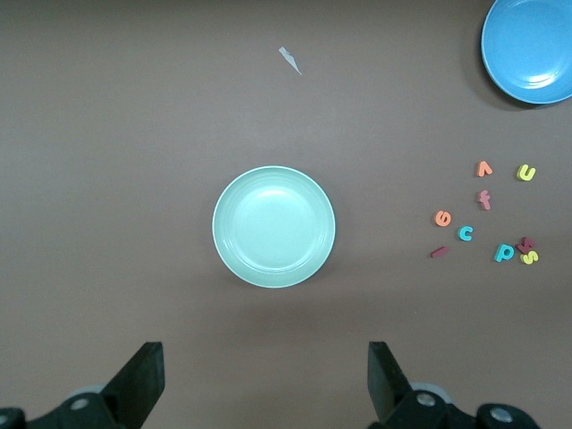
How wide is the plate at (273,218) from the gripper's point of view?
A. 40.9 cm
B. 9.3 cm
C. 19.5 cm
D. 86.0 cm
C
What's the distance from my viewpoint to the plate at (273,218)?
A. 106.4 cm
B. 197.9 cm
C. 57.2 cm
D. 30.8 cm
C
